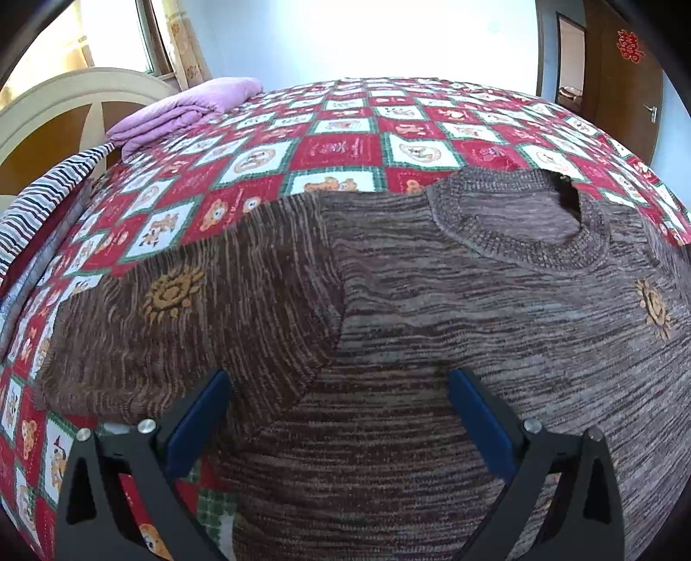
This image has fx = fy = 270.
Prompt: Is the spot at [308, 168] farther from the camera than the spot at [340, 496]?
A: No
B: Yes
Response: B

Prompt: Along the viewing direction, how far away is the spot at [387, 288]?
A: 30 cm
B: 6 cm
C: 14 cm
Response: C

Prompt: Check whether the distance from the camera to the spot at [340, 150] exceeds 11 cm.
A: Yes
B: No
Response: A

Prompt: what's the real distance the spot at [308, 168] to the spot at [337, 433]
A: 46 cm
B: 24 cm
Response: B

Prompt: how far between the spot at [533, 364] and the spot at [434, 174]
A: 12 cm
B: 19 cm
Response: B

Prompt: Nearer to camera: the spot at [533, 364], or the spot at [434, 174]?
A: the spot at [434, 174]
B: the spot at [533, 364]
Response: B

